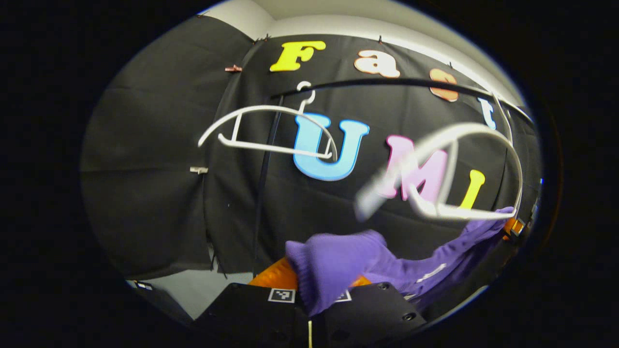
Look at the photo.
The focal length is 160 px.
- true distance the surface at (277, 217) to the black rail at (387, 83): 71.9 centimeters
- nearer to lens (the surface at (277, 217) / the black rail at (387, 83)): the black rail at (387, 83)
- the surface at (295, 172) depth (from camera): 67.0 centimeters
